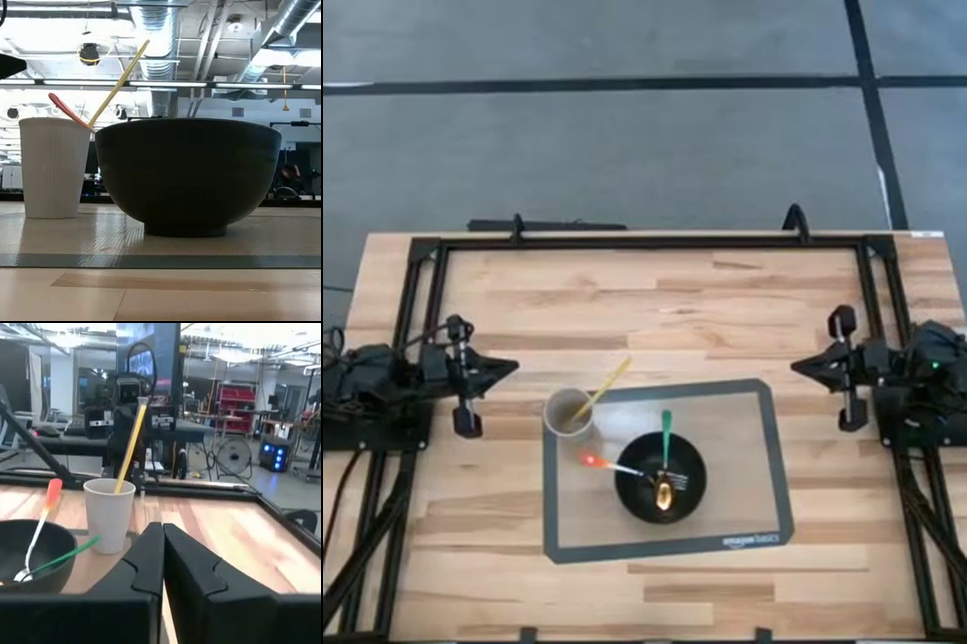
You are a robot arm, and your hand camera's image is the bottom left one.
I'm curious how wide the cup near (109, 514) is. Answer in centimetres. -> I'd put it at 7 centimetres.
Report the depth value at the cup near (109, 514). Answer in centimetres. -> Estimated at 43 centimetres.
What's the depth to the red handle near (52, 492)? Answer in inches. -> About 16 inches.
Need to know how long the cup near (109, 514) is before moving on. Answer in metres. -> close to 0.13 metres
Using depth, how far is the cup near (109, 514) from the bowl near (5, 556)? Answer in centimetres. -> approx 15 centimetres
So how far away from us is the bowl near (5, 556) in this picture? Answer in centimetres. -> I'd estimate 37 centimetres.
